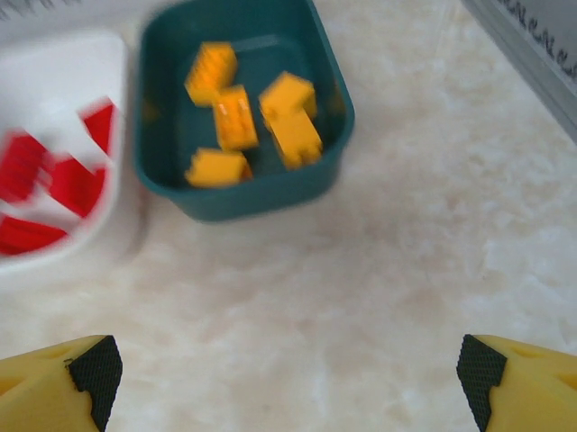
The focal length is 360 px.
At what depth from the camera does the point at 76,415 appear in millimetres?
75

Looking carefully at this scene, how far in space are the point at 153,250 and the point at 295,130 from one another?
0.503 feet

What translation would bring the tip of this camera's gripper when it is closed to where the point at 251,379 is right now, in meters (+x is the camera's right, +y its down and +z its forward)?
(-0.025, 0.072, 0.143)

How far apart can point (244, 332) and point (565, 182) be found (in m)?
0.272

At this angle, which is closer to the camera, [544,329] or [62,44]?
[544,329]

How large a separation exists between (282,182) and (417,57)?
0.767ft

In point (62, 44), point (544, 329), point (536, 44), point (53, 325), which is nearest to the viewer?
point (544, 329)

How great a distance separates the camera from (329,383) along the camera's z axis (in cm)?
22.9

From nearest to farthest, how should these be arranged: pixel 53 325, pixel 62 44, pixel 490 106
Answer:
pixel 53 325 < pixel 490 106 < pixel 62 44

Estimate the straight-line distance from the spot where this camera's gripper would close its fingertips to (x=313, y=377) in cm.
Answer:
15.5

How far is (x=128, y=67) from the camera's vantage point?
0.316m

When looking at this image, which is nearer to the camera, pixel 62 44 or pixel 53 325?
pixel 53 325

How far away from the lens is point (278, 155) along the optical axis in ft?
1.052

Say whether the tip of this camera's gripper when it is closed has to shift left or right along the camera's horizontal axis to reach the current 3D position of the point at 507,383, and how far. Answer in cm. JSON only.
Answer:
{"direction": "right", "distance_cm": 4.6}

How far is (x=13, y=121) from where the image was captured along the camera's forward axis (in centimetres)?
37.3

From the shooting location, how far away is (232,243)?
288mm

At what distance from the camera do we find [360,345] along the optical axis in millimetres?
238

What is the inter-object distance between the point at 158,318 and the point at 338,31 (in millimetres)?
352

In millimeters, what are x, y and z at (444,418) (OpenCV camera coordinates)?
(94, 120, 211)

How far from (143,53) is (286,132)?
0.509 feet

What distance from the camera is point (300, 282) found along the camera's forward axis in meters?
0.264

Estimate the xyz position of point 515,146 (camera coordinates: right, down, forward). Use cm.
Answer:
(19.1, -6.2, 29.6)

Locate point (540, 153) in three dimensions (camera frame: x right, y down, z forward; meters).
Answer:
(0.208, -0.055, 0.289)

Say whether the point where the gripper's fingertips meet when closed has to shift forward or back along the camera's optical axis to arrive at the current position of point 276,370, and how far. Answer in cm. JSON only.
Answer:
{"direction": "forward", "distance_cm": 14.4}

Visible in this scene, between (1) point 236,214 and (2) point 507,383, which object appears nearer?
(2) point 507,383

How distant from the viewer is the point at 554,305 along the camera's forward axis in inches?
9.16

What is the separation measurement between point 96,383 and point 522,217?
0.290 m
